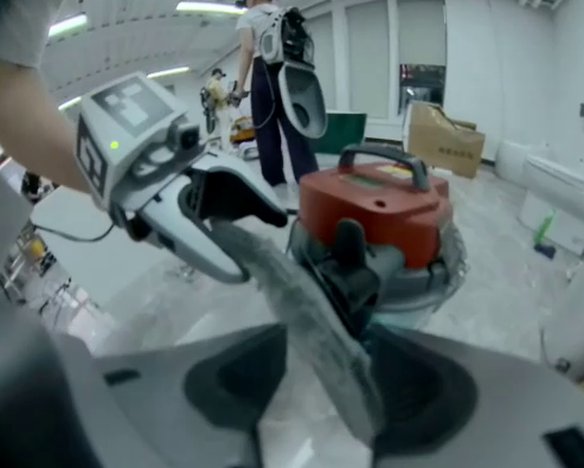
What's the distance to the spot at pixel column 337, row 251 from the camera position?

0.164 m

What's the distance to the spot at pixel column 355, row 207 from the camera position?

0.163 m

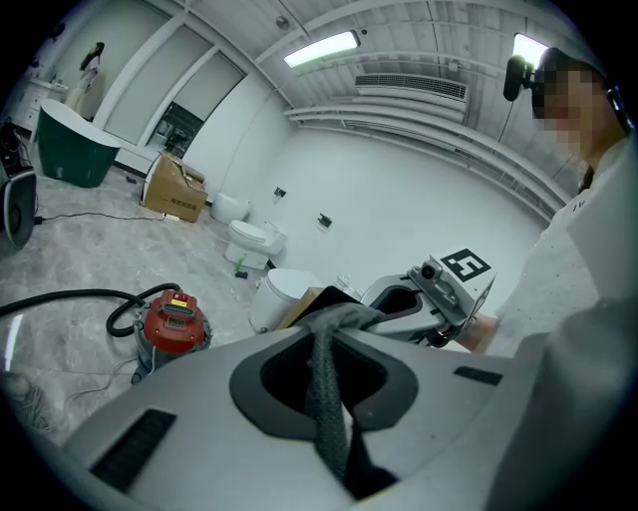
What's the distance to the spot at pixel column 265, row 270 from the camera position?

2.120 m

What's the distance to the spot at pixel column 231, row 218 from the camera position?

2.511 m

